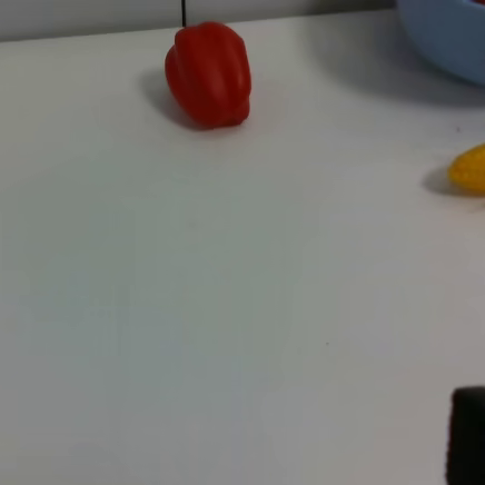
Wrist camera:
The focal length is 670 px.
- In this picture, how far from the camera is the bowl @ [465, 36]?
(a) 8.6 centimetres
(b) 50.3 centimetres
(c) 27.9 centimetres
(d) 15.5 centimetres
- (b) 50.3 centimetres
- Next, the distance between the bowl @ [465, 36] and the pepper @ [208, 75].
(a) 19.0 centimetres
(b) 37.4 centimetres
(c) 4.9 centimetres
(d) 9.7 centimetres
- (a) 19.0 centimetres
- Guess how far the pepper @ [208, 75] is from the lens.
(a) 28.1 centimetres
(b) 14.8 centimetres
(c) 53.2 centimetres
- (c) 53.2 centimetres
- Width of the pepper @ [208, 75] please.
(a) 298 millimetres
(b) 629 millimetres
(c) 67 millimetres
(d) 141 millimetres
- (c) 67 millimetres
